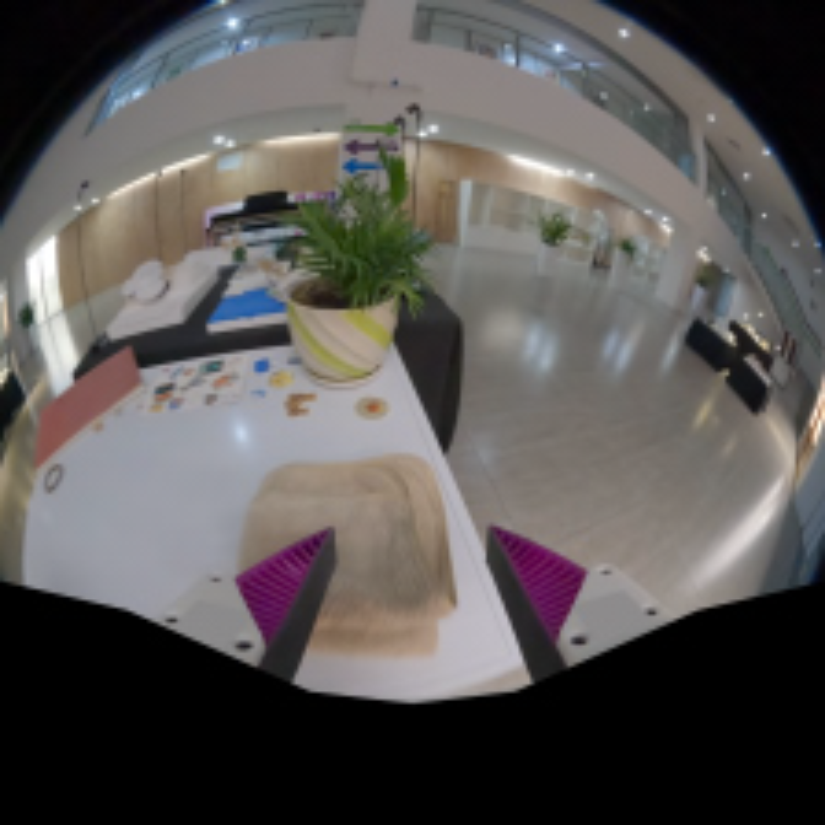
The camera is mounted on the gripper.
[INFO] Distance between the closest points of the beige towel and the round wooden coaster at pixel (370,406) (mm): 104
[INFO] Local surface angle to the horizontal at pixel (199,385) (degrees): 0
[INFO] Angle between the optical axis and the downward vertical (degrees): 50
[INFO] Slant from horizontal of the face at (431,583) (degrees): 7
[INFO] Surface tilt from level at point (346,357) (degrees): 79
